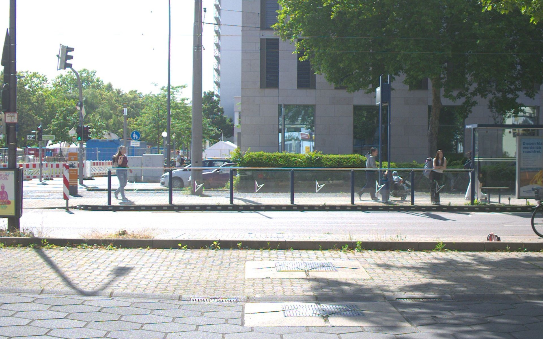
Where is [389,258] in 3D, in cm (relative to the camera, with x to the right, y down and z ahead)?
(172, 132, 1390)

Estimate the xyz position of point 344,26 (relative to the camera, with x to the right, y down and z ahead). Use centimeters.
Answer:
(410, -766, 5354)

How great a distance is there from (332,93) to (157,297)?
54928mm

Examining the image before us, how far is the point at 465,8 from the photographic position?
47090 mm

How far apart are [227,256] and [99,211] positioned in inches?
560

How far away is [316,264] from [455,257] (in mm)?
2251

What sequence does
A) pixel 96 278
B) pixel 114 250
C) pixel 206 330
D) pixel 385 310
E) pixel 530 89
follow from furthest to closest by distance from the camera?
pixel 530 89 → pixel 114 250 → pixel 96 278 → pixel 385 310 → pixel 206 330

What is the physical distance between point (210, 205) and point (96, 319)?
18.9 m

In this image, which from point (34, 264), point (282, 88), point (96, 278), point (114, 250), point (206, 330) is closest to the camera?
point (206, 330)

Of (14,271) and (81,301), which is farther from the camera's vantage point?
(14,271)

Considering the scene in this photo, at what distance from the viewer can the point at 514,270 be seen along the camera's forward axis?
12860 millimetres

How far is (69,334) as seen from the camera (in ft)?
27.7

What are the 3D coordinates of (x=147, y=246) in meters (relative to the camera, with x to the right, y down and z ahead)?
(-1.84, 1.20, 14.56)

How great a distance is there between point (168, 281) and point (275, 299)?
1675 mm

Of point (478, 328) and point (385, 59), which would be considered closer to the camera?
point (478, 328)

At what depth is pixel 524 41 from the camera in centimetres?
4937

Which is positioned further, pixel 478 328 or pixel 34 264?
pixel 34 264

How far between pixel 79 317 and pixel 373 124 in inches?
2143

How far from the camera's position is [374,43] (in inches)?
2014

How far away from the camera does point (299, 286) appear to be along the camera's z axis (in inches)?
456

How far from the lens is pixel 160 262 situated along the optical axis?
13.3 m

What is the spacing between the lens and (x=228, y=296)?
35.9 feet

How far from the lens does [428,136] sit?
64.8 m
